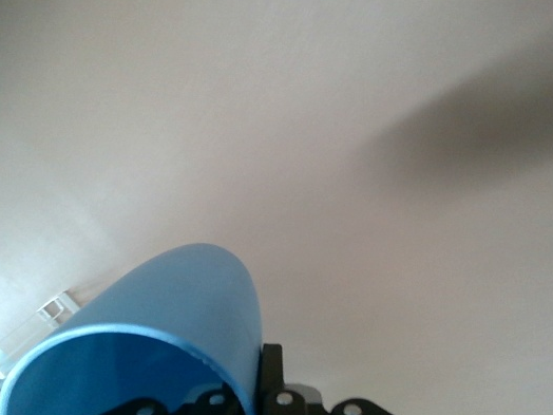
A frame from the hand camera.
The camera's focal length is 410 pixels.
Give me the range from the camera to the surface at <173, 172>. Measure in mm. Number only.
488

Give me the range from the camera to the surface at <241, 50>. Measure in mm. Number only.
373

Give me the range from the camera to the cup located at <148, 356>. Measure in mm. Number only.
179

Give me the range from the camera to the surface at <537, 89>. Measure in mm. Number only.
288

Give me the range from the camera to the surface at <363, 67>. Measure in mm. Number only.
334

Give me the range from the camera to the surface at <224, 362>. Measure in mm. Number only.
109

